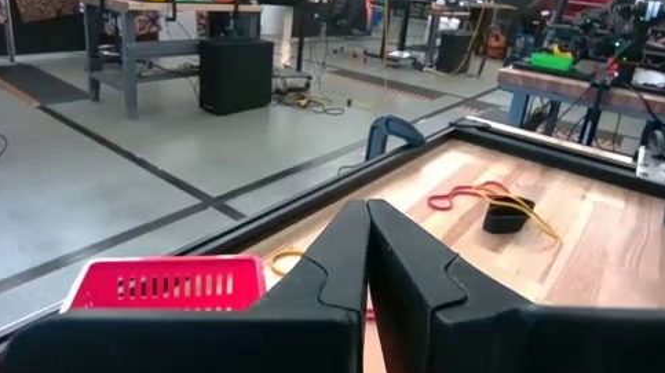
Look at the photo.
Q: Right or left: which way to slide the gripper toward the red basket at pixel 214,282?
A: Left
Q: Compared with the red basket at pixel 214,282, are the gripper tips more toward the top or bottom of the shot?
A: Top
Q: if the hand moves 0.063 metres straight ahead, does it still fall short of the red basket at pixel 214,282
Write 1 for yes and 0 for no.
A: 1
